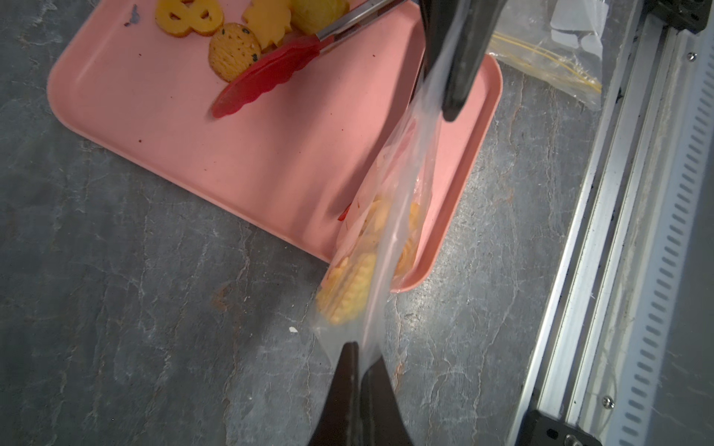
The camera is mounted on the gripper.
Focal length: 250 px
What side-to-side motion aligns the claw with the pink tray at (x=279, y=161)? Approximately 0.065 m to the left.
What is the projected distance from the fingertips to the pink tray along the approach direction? Looks like 0.136 m.
